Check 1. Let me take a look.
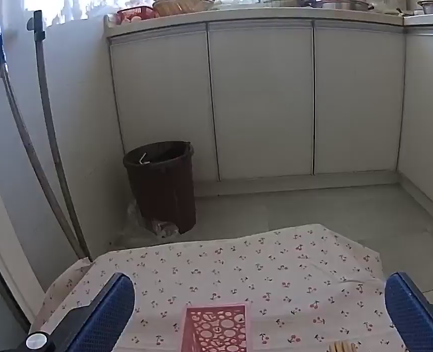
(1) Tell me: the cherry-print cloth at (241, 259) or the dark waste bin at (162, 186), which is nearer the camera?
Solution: cherry-print cloth
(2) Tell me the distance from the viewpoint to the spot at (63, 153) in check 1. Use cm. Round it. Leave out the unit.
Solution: 82
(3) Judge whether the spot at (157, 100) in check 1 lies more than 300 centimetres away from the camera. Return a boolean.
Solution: False
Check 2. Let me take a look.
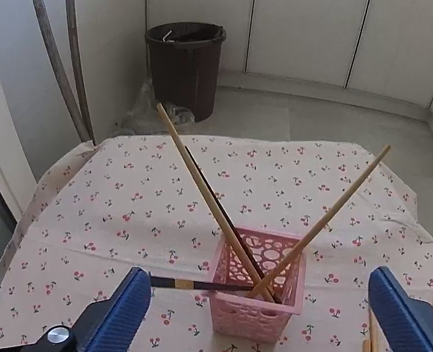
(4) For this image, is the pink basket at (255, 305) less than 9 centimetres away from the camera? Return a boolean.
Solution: False
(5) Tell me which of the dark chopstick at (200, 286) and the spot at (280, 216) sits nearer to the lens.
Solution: dark chopstick at (200, 286)
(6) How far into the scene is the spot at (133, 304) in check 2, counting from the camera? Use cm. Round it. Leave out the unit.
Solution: 9
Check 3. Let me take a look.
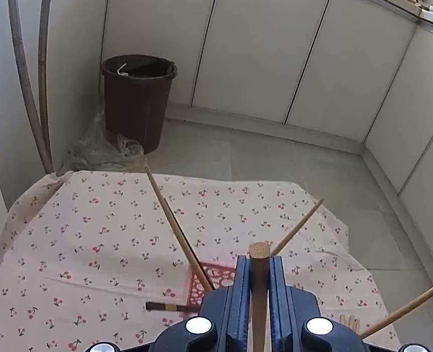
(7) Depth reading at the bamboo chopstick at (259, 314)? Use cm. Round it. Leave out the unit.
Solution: 11
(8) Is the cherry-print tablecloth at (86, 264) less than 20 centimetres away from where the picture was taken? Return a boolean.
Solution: False
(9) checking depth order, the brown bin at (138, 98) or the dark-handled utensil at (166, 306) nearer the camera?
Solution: dark-handled utensil
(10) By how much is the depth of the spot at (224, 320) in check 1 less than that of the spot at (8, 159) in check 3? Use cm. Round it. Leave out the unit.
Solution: 25
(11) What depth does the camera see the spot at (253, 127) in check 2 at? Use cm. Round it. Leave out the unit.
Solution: 104
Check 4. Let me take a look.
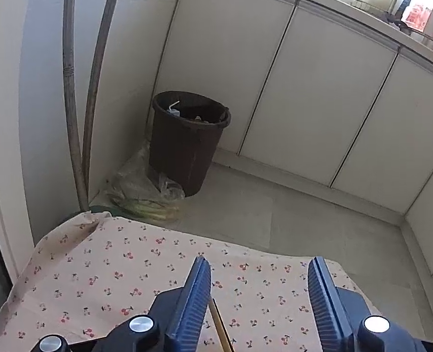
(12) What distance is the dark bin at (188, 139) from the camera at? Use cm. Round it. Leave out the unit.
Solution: 92
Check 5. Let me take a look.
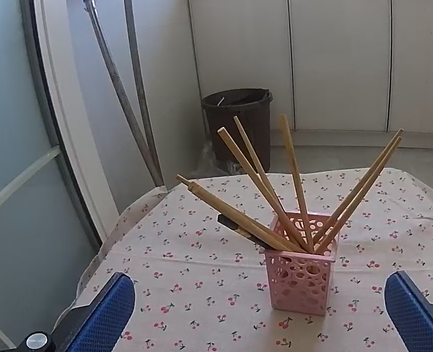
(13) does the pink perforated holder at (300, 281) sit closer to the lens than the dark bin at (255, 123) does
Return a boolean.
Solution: True
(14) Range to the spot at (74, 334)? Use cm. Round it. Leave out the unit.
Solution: 7
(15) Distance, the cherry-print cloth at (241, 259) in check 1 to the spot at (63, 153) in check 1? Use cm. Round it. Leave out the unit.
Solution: 61
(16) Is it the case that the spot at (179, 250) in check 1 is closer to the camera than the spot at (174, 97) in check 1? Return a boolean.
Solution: True
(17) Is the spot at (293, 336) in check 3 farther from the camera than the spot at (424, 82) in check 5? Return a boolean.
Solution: False
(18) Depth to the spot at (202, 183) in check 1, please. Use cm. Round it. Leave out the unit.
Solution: 134
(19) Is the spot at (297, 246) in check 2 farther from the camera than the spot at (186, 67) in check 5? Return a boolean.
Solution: False
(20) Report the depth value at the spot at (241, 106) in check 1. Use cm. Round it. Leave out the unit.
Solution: 119
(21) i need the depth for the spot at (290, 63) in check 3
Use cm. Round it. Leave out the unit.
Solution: 113
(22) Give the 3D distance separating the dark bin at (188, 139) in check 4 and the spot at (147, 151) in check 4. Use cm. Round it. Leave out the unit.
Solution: 17
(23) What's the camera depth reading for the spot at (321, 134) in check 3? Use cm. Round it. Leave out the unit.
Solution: 133
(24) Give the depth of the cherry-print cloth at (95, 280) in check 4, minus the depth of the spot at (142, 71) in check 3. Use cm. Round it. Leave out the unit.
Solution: -65
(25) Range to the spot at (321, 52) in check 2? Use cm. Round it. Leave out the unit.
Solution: 105
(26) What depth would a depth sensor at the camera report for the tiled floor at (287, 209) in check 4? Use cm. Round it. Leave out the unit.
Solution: 119
